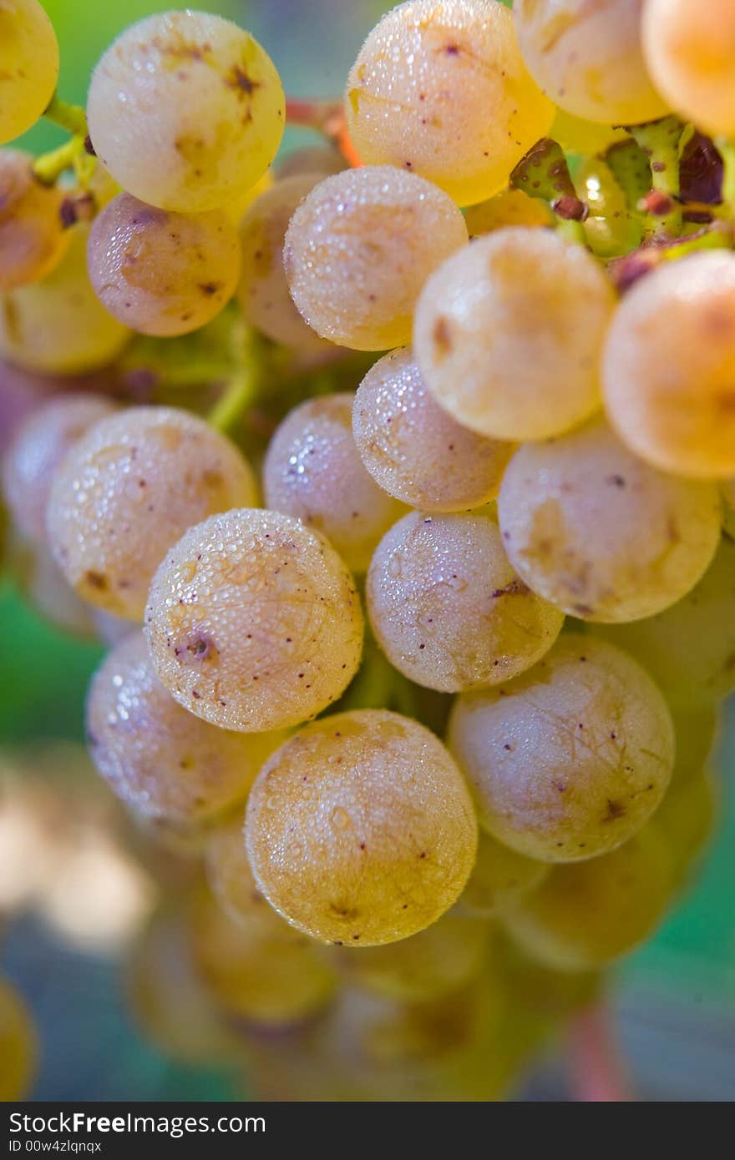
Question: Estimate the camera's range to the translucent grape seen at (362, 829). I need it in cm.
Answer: Approximately 10.1 cm.

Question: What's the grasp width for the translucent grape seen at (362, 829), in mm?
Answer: Approximately 15 mm.

